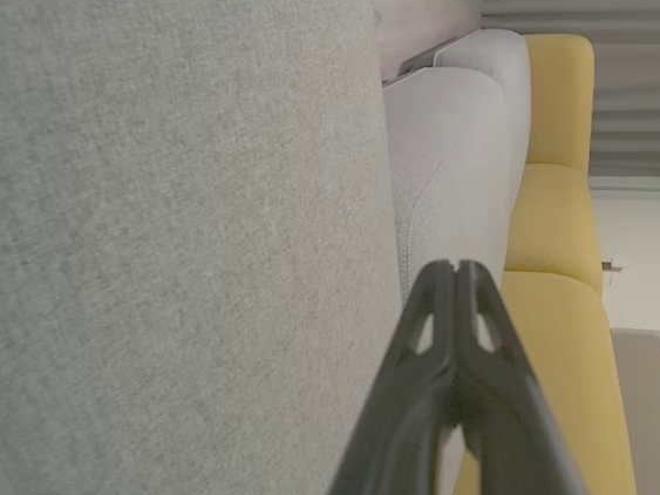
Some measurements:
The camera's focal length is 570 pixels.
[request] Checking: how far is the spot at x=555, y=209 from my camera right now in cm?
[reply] About 205.1 centimeters
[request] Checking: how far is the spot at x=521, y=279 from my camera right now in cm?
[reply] About 163.5 centimeters
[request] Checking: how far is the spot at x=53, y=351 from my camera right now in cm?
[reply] About 14.1 centimeters
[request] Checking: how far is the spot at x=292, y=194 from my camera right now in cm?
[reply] About 23.7 centimeters
